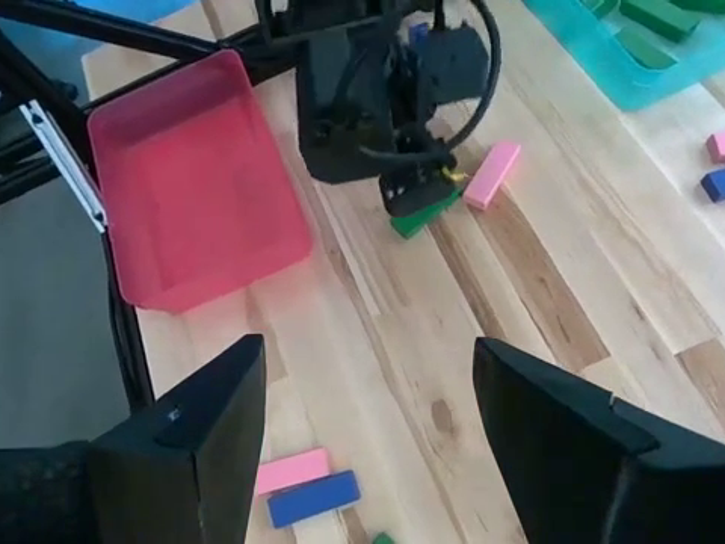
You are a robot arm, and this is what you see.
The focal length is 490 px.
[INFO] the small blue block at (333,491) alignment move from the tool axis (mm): left 16 and down 262
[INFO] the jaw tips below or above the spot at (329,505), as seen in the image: above
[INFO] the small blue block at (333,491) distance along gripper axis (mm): 224
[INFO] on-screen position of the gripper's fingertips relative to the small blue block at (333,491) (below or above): above
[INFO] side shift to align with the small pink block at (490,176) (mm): right 140
